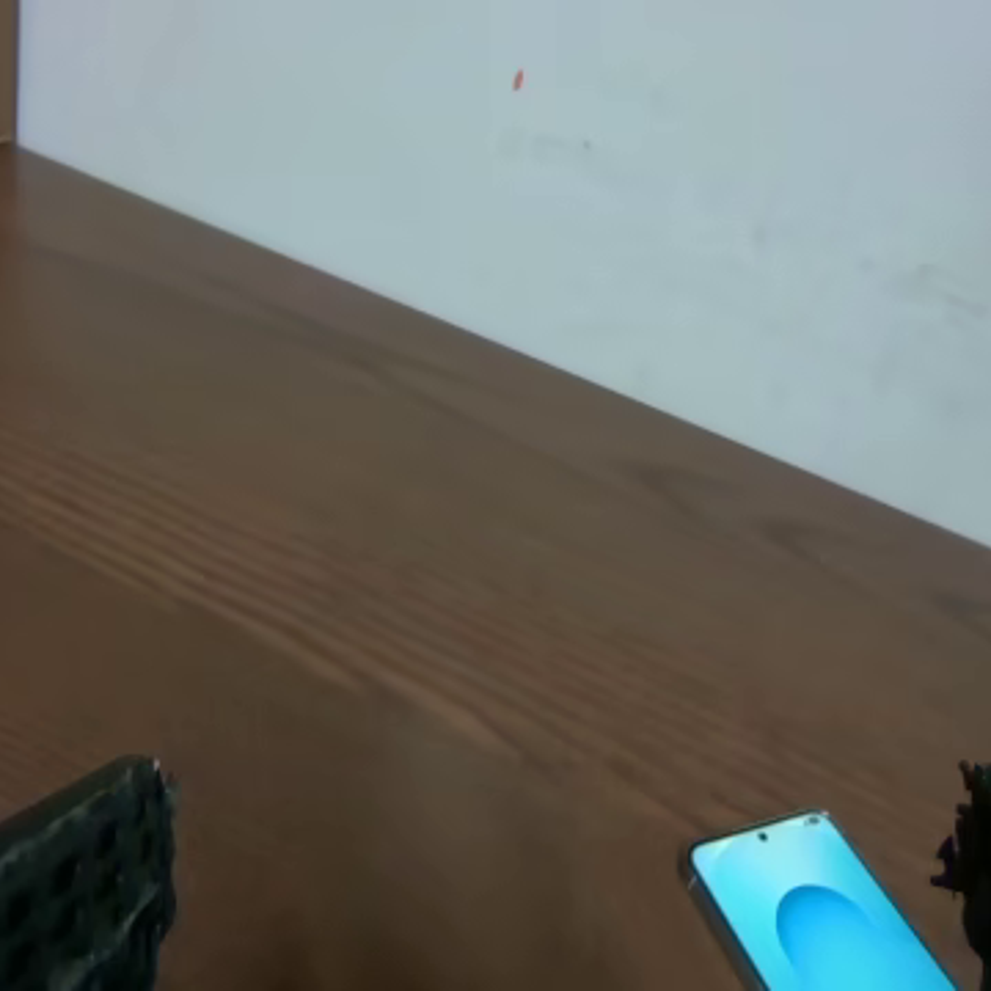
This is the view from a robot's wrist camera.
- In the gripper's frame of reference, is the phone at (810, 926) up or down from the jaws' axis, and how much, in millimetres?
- It's 182 millimetres down.
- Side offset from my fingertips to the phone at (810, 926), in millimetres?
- Probably 81 millimetres right.
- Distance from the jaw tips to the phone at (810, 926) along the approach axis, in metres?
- Looks like 0.129 metres.
